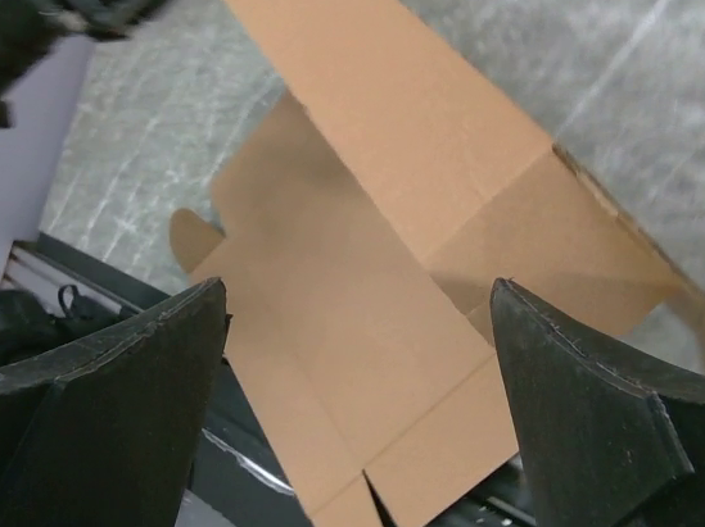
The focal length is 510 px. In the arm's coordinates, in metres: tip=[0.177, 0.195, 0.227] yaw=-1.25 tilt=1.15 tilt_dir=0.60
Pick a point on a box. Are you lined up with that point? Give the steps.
Box: at (396, 186)
Spot straight below the gripper: (542, 314)
Error right in the picture ≈ -0.005 m
Error up in the picture ≈ 0.042 m
Picture right, in the arm's axes = (cos(yaw), sin(yaw)) = (cos(-1.25), sin(-1.25)) = (0.315, -0.949)
Picture up, in the arm's axes = (-sin(yaw), cos(yaw)) = (0.949, 0.315)
Move = error right × picture right + error up × picture up = -0.005 × (0.315, -0.949) + 0.042 × (0.949, 0.315) = (0.038, 0.018) m
New position = tip + move = (0.177, 0.195) + (0.038, 0.018) = (0.215, 0.213) m
Distance to move = √(0.038² + 0.018²) = 0.042 m
Lined up (within 0.02 m)? 0.042 ≥ 0.02, so no
